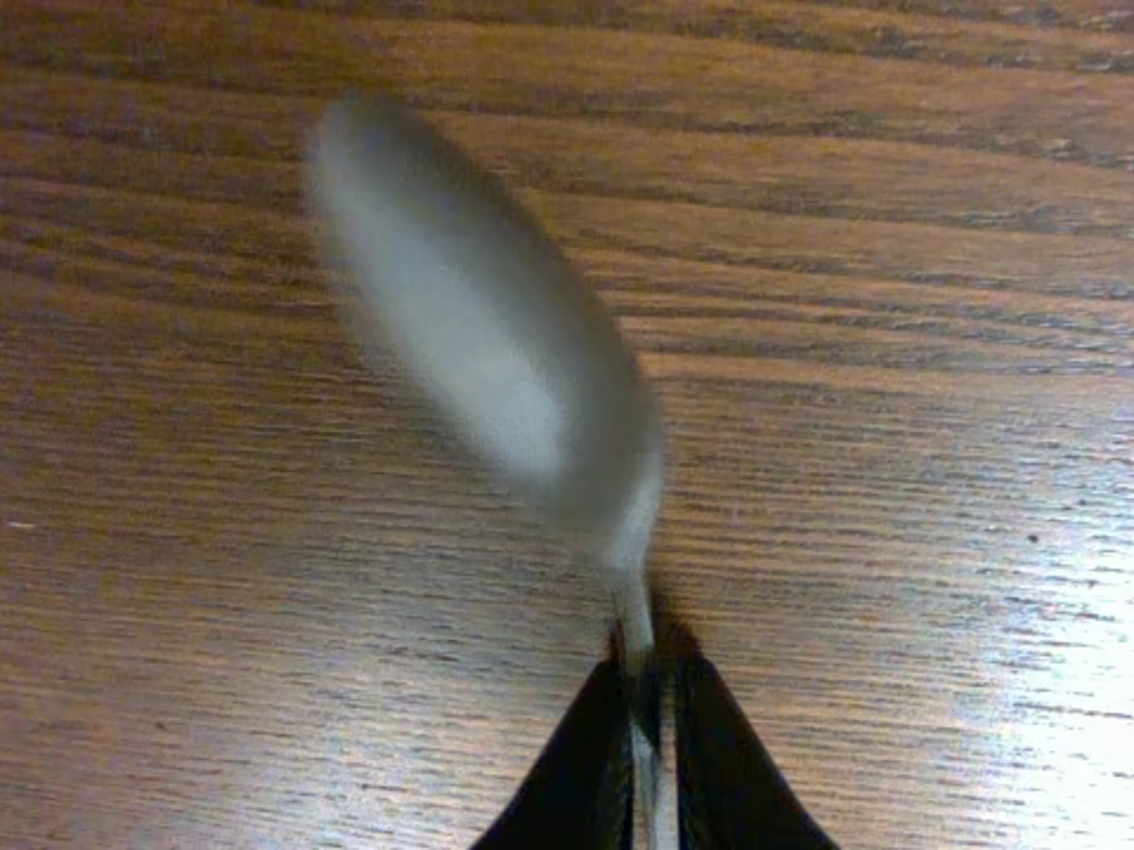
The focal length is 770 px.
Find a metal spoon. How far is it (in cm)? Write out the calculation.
Pixel: (494, 329)
Edge pixels: (328, 109), (648, 536)
Apparent span = sqrt((648 - 328)^2 + (536 - 109)^2) = 534 px
Physical span ≈ 5.4 cm
Depth = focal length * physical span / apparent span = 770 * 5.4 / 534 = 7.8 cm
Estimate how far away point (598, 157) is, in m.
0.073
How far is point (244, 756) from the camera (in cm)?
10.5
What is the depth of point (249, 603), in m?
0.095
